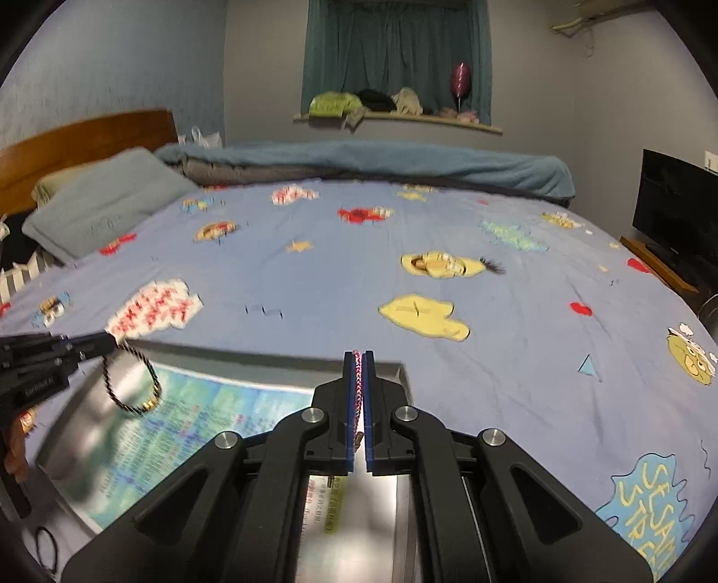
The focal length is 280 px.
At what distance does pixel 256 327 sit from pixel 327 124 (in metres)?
2.052

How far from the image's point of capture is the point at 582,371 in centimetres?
19.9

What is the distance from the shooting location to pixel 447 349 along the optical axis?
249mm

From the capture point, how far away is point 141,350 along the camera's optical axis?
227 millimetres

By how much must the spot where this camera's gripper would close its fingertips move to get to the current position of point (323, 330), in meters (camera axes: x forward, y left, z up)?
(0.152, 0.034, -0.001)

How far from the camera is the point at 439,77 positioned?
1928mm

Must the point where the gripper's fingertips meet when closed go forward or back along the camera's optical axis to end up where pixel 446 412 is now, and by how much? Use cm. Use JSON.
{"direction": "forward", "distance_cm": 6.1}

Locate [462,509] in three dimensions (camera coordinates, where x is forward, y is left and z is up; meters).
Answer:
(0.043, -0.023, -0.047)

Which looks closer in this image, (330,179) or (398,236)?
(398,236)

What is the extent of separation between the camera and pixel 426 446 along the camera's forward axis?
0.064 m

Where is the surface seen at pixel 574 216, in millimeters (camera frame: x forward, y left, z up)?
(679, -729, 259)

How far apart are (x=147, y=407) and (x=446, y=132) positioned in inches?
87.75

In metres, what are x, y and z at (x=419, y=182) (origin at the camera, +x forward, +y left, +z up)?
(0.916, -0.229, 0.401)

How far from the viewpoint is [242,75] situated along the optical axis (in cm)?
160.7

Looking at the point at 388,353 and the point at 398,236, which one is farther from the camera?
the point at 398,236

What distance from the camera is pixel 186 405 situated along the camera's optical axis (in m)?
0.194

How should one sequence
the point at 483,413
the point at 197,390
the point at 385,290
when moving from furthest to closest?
the point at 385,290 > the point at 197,390 > the point at 483,413

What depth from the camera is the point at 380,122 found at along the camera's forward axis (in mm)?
1786

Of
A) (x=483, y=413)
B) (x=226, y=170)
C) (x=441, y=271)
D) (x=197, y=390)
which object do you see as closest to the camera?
(x=483, y=413)

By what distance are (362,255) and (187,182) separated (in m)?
0.981

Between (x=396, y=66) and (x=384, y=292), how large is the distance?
8.699 ft

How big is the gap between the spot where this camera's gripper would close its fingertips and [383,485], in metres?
0.085

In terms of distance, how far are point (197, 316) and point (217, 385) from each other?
0.127 meters

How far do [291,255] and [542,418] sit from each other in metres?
0.408

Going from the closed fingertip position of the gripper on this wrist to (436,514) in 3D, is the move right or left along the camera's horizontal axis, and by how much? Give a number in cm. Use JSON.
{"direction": "right", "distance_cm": 1.6}

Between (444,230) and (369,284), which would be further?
(444,230)

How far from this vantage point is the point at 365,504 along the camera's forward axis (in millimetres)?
131
